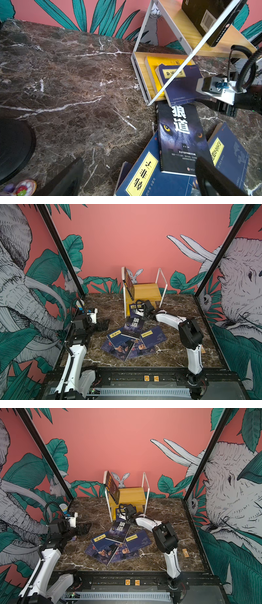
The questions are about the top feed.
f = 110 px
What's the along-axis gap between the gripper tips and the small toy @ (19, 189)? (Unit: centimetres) 4.2 centimetres
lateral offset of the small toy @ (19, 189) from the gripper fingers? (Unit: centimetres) left: 18.9 centimetres
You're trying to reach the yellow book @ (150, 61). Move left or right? right
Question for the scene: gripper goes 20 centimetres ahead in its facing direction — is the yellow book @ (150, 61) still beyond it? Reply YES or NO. YES
